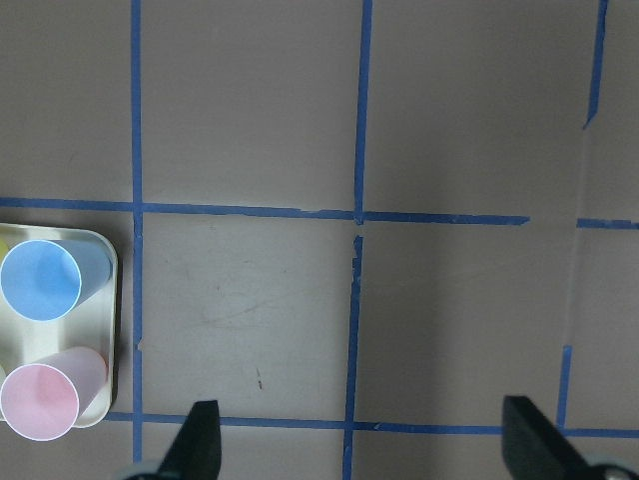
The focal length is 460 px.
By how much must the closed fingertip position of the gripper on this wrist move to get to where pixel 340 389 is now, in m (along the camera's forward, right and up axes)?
(0.365, 0.009, -0.110)

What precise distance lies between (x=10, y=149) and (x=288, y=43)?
1.046ft

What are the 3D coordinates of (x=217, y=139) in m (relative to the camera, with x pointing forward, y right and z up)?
(0.495, -0.112, 0.109)

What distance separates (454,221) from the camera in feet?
1.65

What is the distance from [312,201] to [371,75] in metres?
0.15

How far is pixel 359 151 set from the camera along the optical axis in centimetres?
49.6

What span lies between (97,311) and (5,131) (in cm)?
21.6

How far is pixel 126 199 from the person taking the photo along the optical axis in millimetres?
502

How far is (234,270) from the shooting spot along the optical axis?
1.675ft

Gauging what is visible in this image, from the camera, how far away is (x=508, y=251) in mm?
507

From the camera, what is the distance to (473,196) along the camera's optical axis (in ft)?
1.64

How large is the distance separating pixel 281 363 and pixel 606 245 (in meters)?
0.38

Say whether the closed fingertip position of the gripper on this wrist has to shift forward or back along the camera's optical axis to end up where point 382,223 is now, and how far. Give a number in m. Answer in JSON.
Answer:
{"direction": "forward", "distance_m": 0.344}

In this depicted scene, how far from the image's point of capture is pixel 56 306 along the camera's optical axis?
45.7 centimetres

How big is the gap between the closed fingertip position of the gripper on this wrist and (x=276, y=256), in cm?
35.6

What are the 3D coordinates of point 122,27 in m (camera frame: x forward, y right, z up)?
(0.482, -0.209, 0.224)

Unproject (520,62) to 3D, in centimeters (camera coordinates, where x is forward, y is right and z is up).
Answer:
(48.5, 20.8, 18.8)

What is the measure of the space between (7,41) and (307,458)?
55.9 centimetres

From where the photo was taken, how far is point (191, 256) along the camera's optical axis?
0.51 m

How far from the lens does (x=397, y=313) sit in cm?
51.5

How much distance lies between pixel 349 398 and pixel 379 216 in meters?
0.21

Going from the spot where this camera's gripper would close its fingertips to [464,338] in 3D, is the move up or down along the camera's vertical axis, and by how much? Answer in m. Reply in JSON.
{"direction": "down", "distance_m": 0.050}

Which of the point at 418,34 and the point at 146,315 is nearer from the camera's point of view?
the point at 418,34
